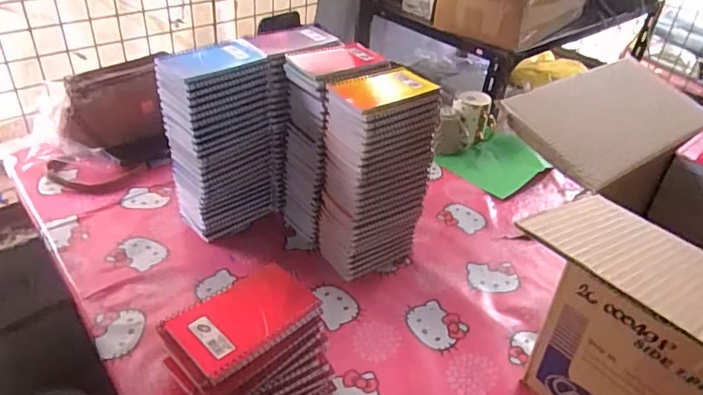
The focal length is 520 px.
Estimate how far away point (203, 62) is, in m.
0.752
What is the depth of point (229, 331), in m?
0.512
